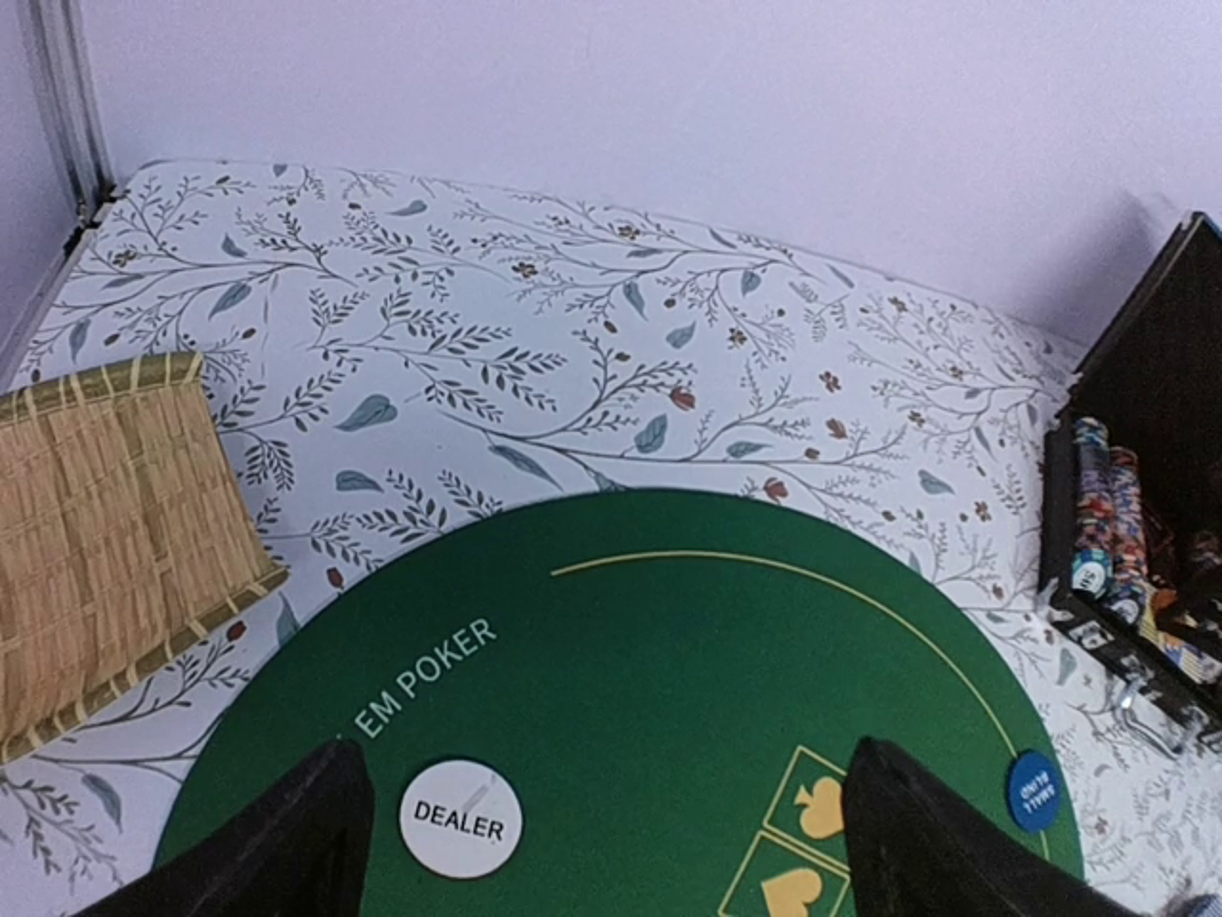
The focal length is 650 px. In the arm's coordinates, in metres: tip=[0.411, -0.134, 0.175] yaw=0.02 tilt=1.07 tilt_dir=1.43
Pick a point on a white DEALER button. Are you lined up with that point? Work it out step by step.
White DEALER button: at (461, 820)
Where the gripper would land if it went straight down: (489, 812)
Gap right in the picture ≈ -0.011 m
Gap up in the picture ≈ -0.004 m
Picture right, in the arm's axes = (cos(yaw), sin(yaw)) = (cos(0.02), sin(0.02)) = (1.000, 0.020)
Picture up, in the arm's axes = (-sin(yaw), cos(yaw)) = (-0.020, 1.000)
Move = gap right * picture right + gap up * picture up = -0.011 * (1.000, 0.020) + (-0.004) * (-0.020, 1.000) = (-0.011, -0.004) m
New position = tip + move = (0.411, -0.134) + (-0.011, -0.004) = (0.400, -0.138) m
Length of the move = sqrt((-0.011)^2 + (-0.004)^2) = 0.012 m
Lined up (within 0.02 m)? 0.012 < 0.02, so yes
